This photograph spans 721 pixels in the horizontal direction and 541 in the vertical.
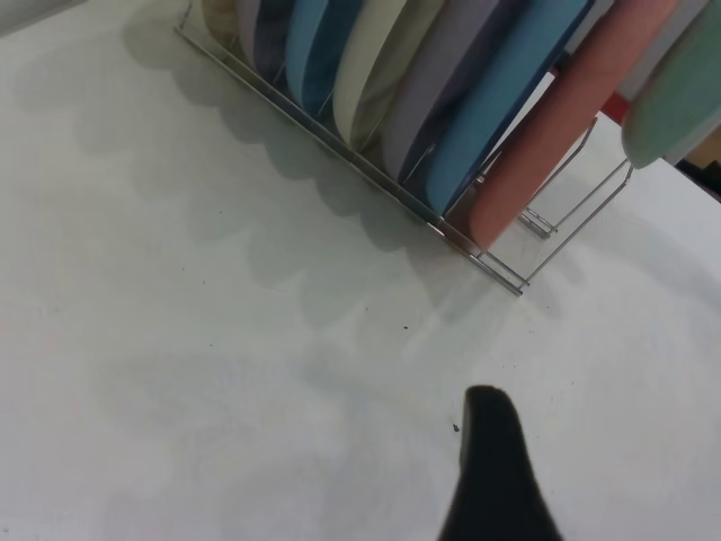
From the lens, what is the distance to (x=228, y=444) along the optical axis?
305 mm

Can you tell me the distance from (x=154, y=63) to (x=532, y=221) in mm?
302

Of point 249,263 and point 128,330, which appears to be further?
point 249,263

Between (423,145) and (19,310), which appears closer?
(19,310)

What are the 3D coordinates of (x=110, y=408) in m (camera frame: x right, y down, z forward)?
(-0.106, 0.054, 0.288)

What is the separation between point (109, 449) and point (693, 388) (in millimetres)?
418

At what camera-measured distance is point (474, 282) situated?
0.467 m

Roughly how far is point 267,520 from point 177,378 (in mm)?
74

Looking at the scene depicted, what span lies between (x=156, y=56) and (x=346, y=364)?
9.21 inches

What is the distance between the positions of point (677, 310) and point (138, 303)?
44.6 cm

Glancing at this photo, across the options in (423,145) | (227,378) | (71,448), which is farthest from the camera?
(423,145)

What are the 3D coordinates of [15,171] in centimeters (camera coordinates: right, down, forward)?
(-16.9, -5.1, 33.4)

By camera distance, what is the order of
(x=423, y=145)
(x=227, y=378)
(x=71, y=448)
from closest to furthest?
(x=71, y=448) < (x=227, y=378) < (x=423, y=145)

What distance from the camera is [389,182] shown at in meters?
0.463

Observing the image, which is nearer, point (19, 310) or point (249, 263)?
point (19, 310)

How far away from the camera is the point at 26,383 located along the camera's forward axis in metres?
0.277

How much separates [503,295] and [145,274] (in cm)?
24.3

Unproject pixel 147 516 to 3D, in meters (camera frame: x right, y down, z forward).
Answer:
(-0.086, 0.092, 0.270)

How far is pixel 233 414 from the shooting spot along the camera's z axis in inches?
12.40

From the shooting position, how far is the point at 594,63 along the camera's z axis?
349 millimetres

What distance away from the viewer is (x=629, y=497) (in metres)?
0.410

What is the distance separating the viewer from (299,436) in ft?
1.067

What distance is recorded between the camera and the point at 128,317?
0.318 meters
